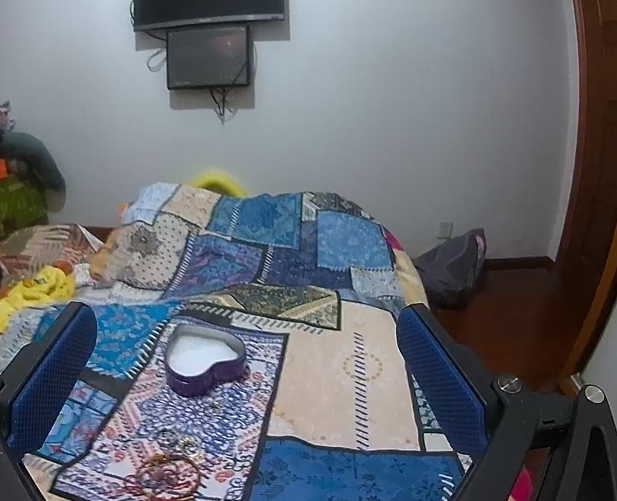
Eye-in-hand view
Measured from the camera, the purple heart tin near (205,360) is 1.3 ft away.
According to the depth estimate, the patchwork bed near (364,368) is 1.5 ft from the camera.
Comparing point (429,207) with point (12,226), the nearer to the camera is point (12,226).
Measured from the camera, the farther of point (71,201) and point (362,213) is point (71,201).
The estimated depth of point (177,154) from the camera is 5.3 ft.
